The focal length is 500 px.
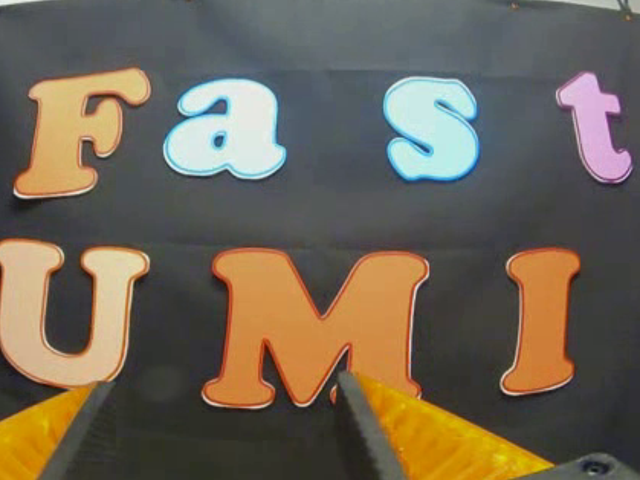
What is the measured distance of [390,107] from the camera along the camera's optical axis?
2.882ft

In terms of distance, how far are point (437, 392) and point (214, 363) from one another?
1.160ft

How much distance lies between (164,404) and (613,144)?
3.194 ft

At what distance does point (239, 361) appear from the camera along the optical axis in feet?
2.376

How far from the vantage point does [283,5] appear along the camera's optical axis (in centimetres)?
98.4

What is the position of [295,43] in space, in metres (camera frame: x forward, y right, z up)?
(0.938, -0.039, 0.464)

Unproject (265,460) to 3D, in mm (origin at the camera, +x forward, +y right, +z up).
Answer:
(706, -66, -407)

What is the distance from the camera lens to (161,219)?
2.573 feet

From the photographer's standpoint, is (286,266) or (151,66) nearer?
(286,266)

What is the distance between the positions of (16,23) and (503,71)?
3.990 feet

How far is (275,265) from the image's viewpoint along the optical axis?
77.1 cm

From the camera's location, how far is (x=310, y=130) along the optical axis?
2.824 feet

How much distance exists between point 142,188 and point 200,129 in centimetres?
17.0

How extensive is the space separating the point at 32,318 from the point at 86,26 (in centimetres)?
79.2

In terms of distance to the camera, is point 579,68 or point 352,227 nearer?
point 352,227

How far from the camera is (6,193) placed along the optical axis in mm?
776

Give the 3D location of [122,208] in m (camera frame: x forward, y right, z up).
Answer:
(0.786, -0.339, 0.056)

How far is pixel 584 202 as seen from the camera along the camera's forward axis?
0.803 m

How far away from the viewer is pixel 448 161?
2.756ft

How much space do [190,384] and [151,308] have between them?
15.3cm
